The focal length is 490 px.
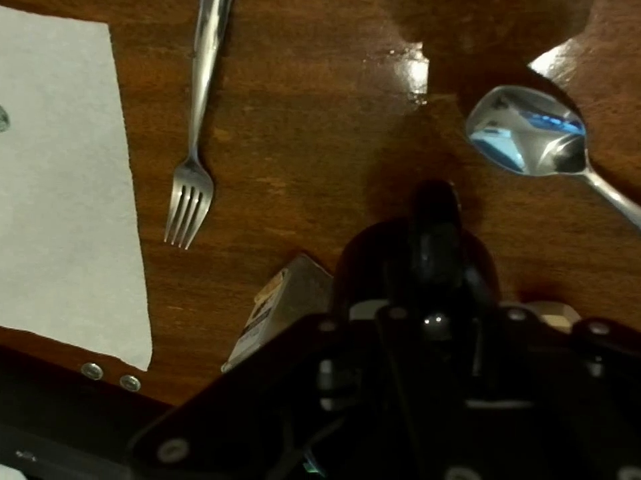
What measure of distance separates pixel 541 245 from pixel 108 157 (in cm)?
25.9

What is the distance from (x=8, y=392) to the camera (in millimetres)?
433

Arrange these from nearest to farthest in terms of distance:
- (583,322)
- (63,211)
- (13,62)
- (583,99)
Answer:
(583,322) < (583,99) < (13,62) < (63,211)

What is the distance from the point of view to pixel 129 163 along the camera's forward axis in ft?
0.989

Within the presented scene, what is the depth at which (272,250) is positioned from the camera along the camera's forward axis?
1.044 feet

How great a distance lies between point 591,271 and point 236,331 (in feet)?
0.808

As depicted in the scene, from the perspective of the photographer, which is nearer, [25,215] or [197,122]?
[197,122]

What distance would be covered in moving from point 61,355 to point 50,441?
0.074 metres

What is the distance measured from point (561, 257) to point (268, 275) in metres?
0.182

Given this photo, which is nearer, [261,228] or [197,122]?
[197,122]

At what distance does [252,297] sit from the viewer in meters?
0.349

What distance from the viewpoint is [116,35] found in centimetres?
25.3

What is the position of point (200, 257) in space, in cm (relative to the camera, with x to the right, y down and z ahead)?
(-8.1, 1.2, 33.7)

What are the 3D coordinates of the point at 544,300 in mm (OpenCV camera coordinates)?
(135, 37, 292)

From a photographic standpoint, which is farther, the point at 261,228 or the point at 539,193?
the point at 261,228

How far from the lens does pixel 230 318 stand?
0.368 metres

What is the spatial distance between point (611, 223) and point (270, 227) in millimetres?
192

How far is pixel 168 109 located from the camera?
273 millimetres

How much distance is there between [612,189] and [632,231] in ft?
0.123

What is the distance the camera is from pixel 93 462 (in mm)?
416

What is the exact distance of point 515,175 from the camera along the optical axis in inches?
9.82

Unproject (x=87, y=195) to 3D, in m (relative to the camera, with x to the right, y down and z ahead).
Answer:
(-0.151, -0.029, 0.324)

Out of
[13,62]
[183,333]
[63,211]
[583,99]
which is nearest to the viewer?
[583,99]
